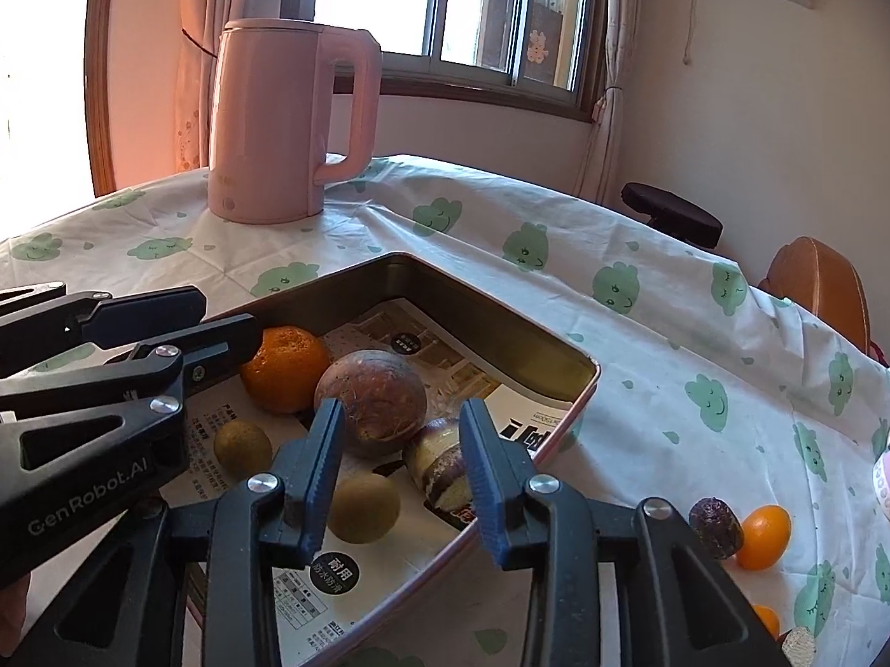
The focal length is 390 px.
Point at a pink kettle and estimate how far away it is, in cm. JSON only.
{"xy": [293, 121], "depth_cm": 34.5}
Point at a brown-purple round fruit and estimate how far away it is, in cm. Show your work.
Position in the image: (373, 401)
Edges: (343, 356), (404, 445)
Size in pixels = √((404 − 343)² + (445 − 356)²) = 108 px
True size ≈ 4.6 cm
Distance from the camera = focal length × true size / size in pixels = 390 × 4.6 / 108 = 16.6 cm
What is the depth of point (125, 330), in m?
0.123
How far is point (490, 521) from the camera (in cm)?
7.5
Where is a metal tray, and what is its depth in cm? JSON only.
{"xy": [497, 331], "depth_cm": 22.2}
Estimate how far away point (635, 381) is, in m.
0.234
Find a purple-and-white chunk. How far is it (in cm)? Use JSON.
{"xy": [438, 468], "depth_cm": 14.0}
